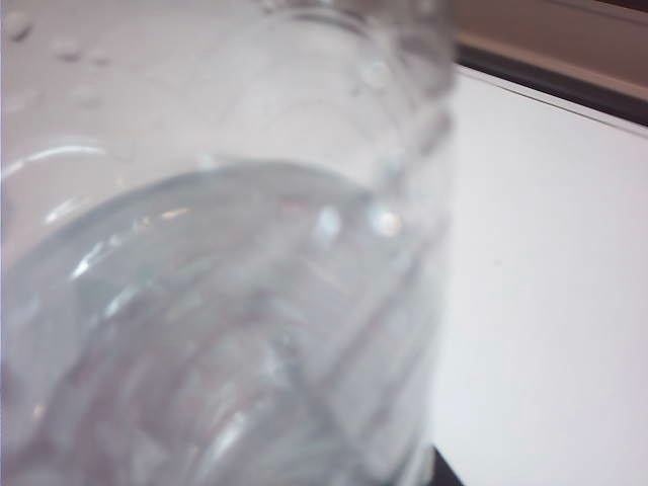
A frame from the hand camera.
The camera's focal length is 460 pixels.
### In this image, which is closer: point (x=629, y=35) or point (x=574, y=420)? Answer in a sentence.
Point (x=574, y=420) is nearer.

### How far is point (x=590, y=69) from where the picture was taken, in centimetres? Answer in a sentence.
Point (x=590, y=69) sits about 42.5 cm away.

### From the camera, how far is point (x=572, y=339), in centimetres? Tell me briefly.
Close to 21.2 cm.

### Point (x=603, y=133) is how far from the camera, in centimetres? Tell me briefly.
34.8 cm, roughly.

### how far away is point (x=490, y=329) from the camera in this shot
Give it in centimetres. Tell me briefly.
21.3 cm from the camera.

